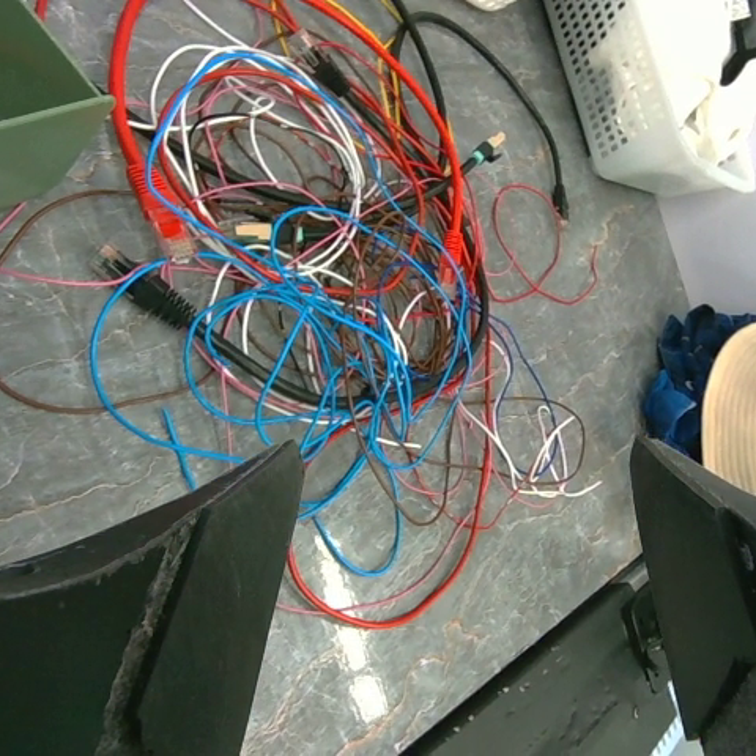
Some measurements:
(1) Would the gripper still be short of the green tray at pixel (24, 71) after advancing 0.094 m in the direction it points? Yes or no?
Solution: yes
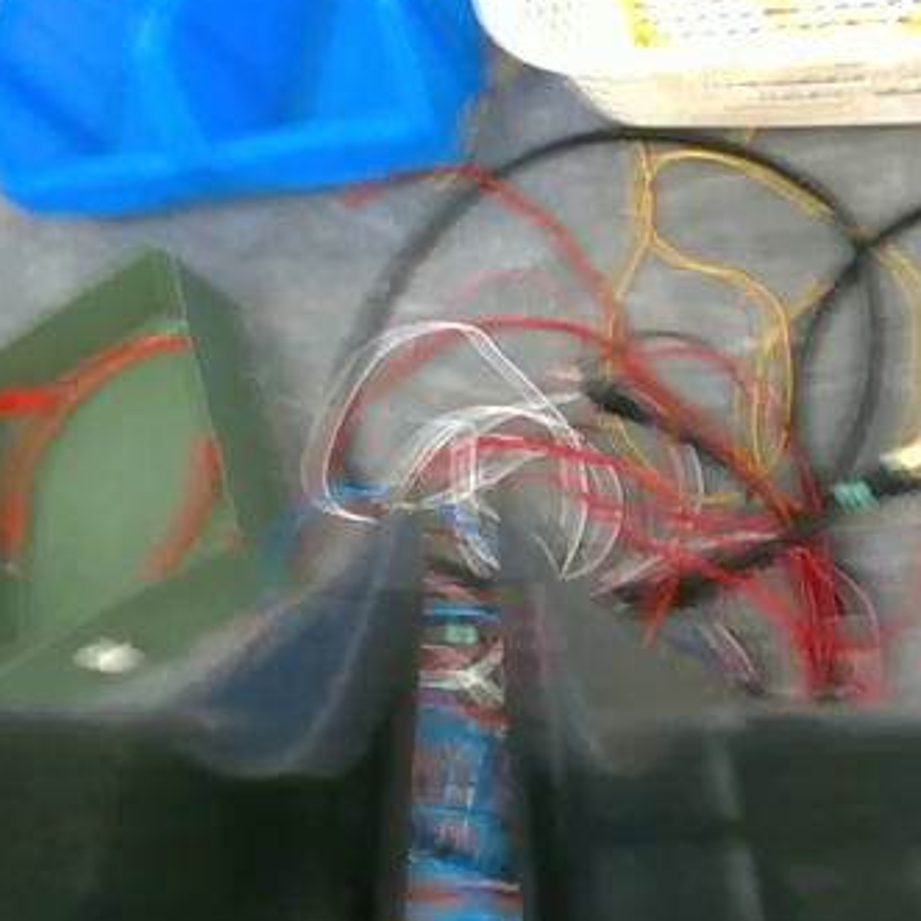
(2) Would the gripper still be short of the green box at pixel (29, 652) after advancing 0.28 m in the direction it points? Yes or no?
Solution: no
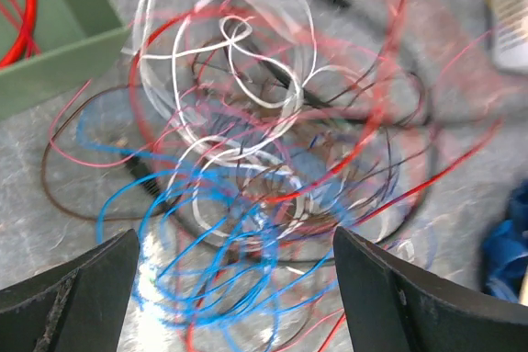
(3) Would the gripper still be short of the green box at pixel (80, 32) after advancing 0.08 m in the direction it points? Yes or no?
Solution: yes
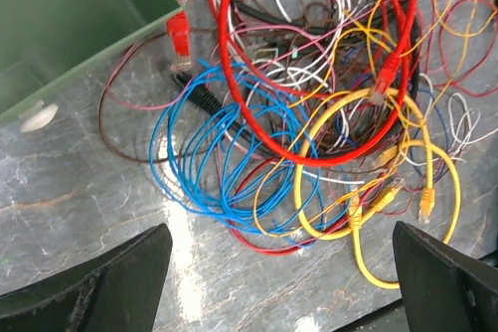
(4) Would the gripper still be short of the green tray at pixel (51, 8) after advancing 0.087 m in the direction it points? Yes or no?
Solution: yes
